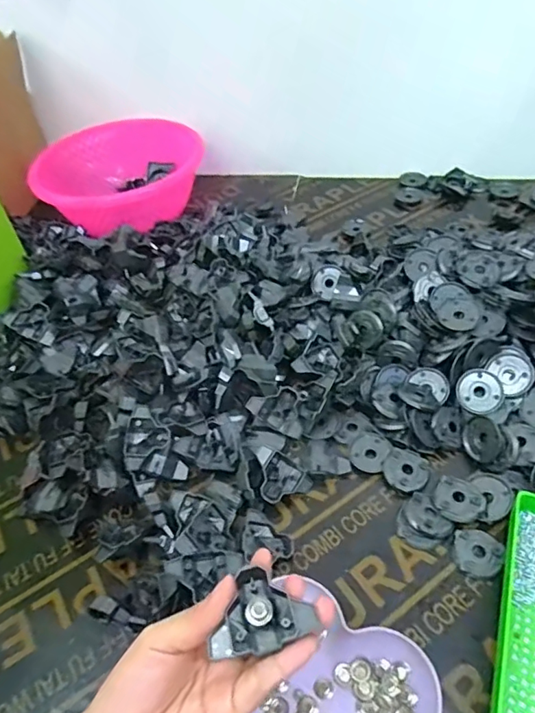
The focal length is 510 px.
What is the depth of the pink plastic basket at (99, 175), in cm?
81.0
